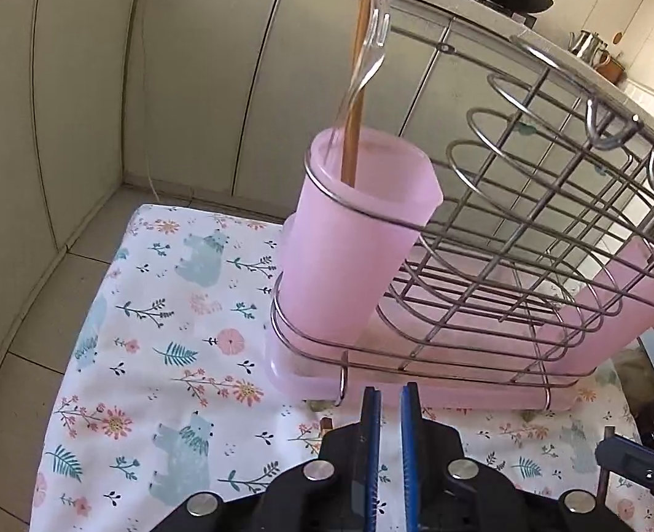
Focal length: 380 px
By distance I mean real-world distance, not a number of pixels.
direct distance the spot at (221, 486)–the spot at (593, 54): 1.411m
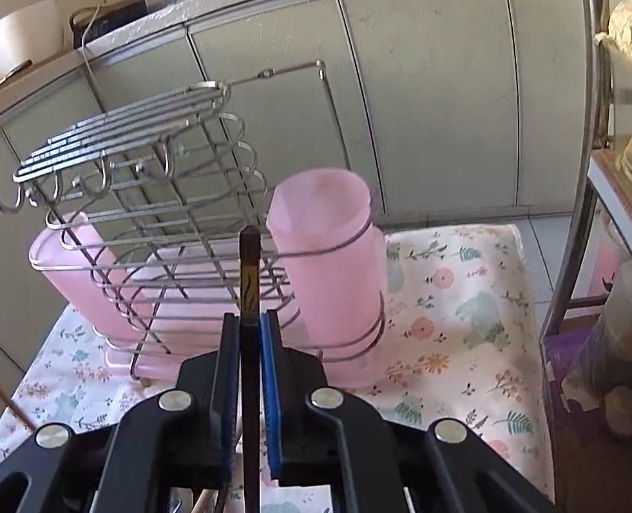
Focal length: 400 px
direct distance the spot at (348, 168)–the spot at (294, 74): 0.291m
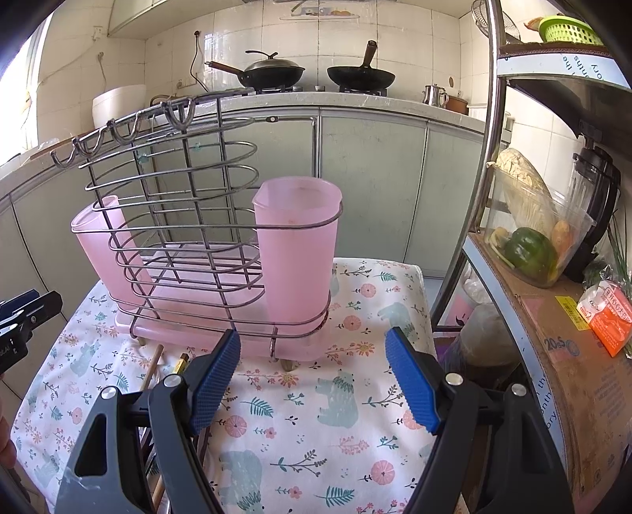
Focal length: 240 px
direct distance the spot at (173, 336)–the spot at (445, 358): 0.663m
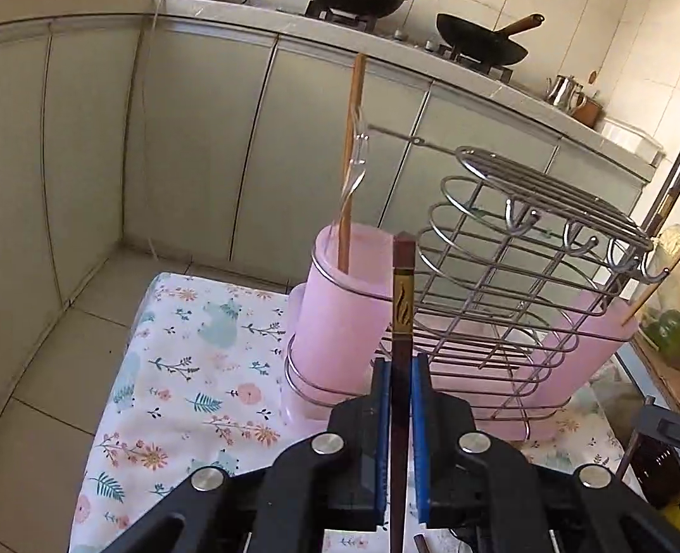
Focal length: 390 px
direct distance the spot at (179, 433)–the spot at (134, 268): 0.966m
